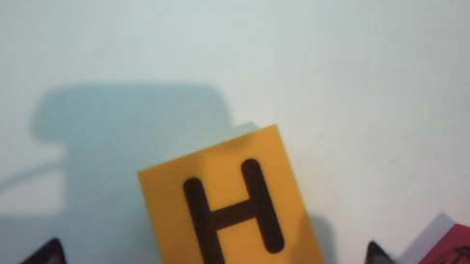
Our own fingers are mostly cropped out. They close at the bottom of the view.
Is the block at [233, 228] positioned less than 4 inches from the arm's fingertips? Answer: Yes.
